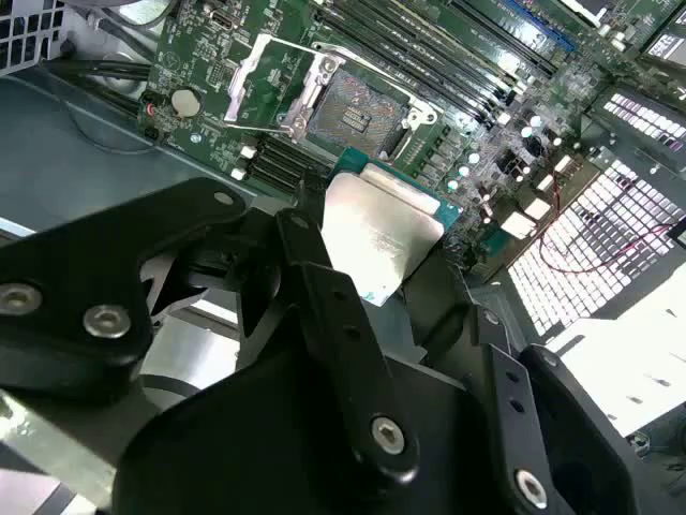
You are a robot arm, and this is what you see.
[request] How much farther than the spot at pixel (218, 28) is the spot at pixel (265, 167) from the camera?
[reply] 5.3 cm.
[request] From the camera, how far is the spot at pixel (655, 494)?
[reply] 7.9 cm.
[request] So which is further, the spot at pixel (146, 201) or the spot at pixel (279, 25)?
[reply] The spot at pixel (279, 25).
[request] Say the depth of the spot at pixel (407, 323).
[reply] 32.5 cm.
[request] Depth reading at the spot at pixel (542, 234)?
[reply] 32.6 cm.
